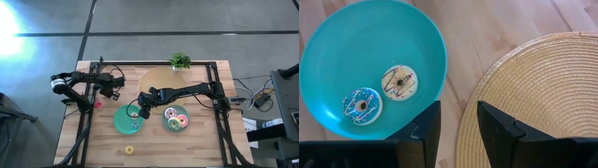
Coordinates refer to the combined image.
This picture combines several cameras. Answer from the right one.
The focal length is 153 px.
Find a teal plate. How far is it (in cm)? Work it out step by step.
Pixel: (439, 51)
Edges: (313, 115), (430, 19)
Apparent span = √((430 − 313)² + (115 − 19)²) = 151 px
True span ≈ 19.5 cm
Depth = focal length × true span ÷ apparent span = 153 × 19.5 ÷ 151 = 19.8 cm
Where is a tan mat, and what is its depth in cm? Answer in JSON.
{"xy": [542, 93], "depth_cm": 21.6}
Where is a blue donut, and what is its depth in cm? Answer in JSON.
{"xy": [362, 106], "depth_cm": 20.2}
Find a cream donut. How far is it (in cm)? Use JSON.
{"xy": [399, 82], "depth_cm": 20.0}
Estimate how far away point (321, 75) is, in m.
0.21
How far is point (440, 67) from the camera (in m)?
0.21
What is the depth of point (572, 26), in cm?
23.7
